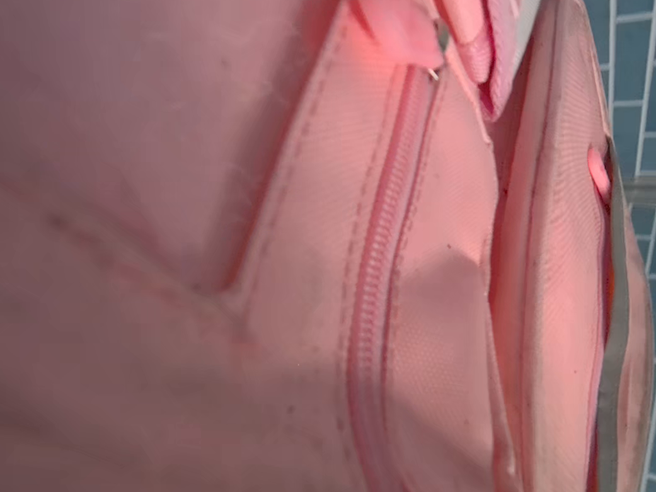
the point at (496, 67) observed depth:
13 cm
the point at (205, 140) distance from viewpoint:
7 cm
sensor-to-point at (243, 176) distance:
7 cm
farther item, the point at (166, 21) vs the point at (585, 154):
the point at (585, 154)
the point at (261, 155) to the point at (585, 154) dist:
17 cm
